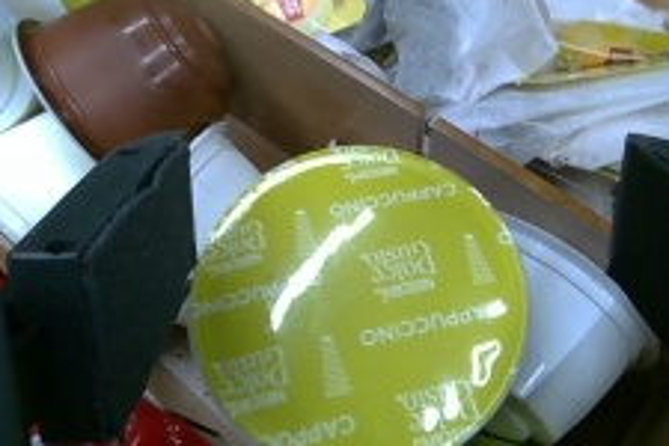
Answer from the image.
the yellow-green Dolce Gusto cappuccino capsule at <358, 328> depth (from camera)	4 inches.
